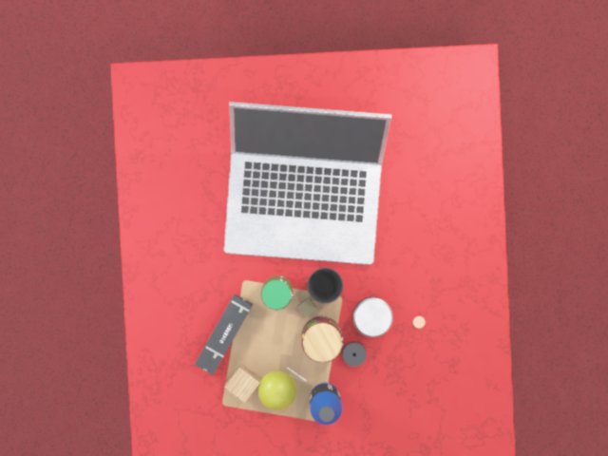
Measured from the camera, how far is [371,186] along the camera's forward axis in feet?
8.29

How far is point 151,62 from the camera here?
253.0cm

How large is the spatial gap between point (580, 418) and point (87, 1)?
69.74 inches

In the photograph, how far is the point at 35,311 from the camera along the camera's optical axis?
3.23 m

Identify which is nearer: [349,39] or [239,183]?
[239,183]

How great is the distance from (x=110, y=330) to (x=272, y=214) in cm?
89.9

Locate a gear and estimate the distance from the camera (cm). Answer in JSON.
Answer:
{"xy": [351, 350], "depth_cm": 252.9}

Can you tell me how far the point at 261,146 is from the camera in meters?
2.49

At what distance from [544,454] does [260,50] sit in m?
1.36

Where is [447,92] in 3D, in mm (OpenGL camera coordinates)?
(310, 292, -2533)

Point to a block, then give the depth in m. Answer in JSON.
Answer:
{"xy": [242, 383], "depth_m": 2.499}

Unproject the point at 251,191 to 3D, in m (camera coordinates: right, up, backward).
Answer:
(-0.113, 0.079, -2.528)

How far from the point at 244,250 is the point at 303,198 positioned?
17.0 centimetres

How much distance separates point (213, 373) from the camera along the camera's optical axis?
2518 millimetres

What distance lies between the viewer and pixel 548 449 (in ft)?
10.65

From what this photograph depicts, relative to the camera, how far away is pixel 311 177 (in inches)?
99.45

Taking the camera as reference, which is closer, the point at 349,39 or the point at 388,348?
the point at 388,348

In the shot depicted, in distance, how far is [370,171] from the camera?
2.53 meters

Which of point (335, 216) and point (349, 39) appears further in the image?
point (349, 39)
